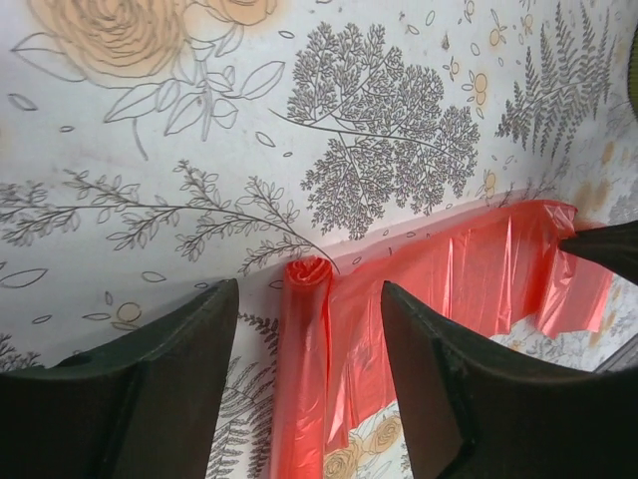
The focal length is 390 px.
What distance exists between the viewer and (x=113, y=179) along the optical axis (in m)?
0.118

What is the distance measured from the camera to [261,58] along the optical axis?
0.135m

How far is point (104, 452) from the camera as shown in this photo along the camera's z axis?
0.203 feet

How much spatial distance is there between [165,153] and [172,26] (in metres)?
0.038

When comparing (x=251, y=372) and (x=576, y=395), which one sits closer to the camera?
(x=576, y=395)

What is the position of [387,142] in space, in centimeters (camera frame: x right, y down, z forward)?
(3.5, -4.6, 18.0)

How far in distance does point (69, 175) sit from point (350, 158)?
106 millimetres

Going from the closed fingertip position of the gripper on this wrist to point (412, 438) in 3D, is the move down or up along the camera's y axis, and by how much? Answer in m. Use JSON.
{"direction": "down", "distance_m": 0.035}

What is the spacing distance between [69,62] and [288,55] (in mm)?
70

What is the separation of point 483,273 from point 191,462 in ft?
0.726

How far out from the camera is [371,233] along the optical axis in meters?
0.190

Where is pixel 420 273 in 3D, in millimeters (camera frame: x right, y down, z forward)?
(61, 17, 220)

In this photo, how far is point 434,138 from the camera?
0.652 feet

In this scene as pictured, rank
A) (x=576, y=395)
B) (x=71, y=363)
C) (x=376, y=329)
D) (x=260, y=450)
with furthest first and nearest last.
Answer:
(x=376, y=329), (x=260, y=450), (x=71, y=363), (x=576, y=395)

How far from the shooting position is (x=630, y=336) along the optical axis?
0.571m

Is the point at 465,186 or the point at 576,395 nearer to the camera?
the point at 576,395

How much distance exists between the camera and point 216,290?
0.130 m

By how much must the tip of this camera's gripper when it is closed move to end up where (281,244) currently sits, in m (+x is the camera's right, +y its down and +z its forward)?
(-0.011, -0.017, 0.012)

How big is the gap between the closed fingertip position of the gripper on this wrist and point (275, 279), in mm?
20

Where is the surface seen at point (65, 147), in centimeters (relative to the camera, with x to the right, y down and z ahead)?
(-6.9, -2.7, 10.9)

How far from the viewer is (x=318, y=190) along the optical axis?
165 millimetres

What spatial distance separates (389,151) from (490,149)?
0.284ft

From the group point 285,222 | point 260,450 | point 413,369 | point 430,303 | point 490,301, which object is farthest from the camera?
point 490,301

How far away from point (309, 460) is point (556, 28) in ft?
0.936

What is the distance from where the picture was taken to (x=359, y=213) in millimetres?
182

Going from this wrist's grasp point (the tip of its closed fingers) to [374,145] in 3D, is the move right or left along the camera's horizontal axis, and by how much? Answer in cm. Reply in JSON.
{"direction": "right", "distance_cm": 3.0}

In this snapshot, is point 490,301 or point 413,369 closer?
point 413,369
